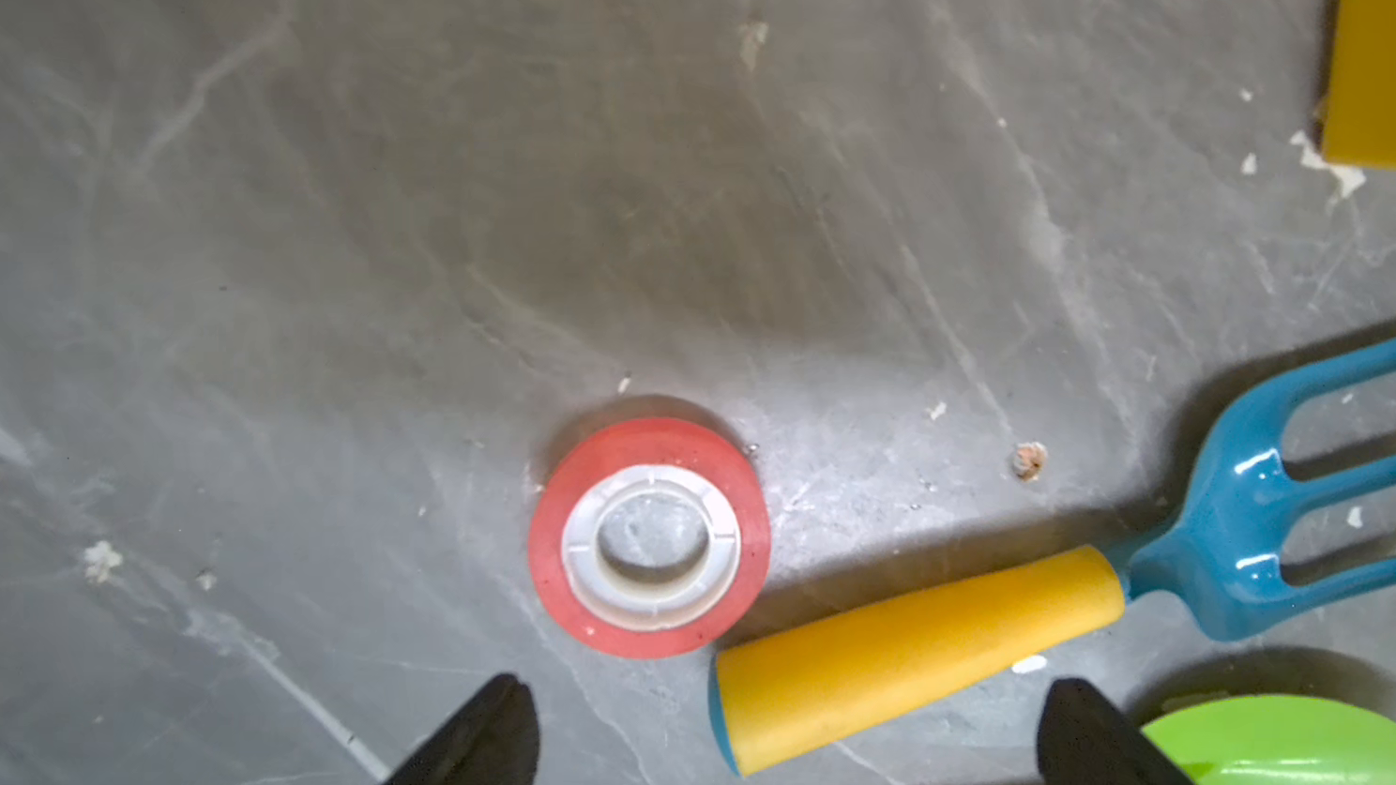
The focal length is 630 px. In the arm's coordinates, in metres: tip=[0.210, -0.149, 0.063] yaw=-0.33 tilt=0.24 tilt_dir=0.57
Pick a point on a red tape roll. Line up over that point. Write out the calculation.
Red tape roll: at (664, 442)
Going straight down, the gripper lands at: (744, 525)
Gap right in the picture ≈ -0.017 m
Gap up in the picture ≈ 0.019 m
Picture right, in the arm's axes = (cos(yaw), sin(yaw)) = (cos(-0.33), sin(-0.33)) = (0.946, -0.324)
Picture up, in the arm's axes = (-sin(yaw), cos(yaw)) = (0.324, 0.946)
Move = gap right × picture right + gap up × picture up = -0.017 × (0.946, -0.324) + 0.019 × (0.324, 0.946) = (-0.010, 0.023) m
New position = tip + move = (0.210, -0.149) + (-0.010, 0.023) = (0.200, -0.126) m
Distance to move = √((-0.010)² + 0.023²) = 0.025 m
Lined up already (within 0.02 m)? 0.025 ≥ 0.02, so no
